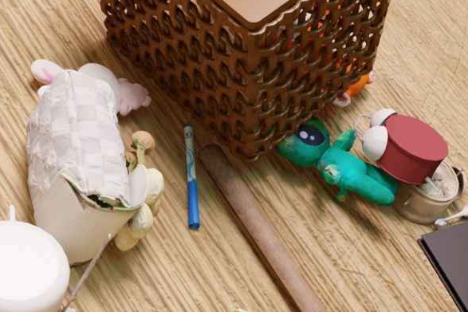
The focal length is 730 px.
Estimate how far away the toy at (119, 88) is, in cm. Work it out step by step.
Endpoints: (33, 61), (149, 105)
Actual size ≈ 13.4 cm
Size in the image = √((149 - 33)² + (105 - 61)²) = 124 px
Depth = focal length · actual size / size in the image = 730 · 13.4 / 124 = 78.9 cm
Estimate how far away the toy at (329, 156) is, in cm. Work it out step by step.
Endpoints: (299, 127), (393, 202)
Actual size ≈ 14.4 cm
Size in the image = √((393 - 299)² + (202 - 127)²) = 120 px
Depth = focal length · actual size / size in the image = 730 · 14.4 / 120 = 87.6 cm
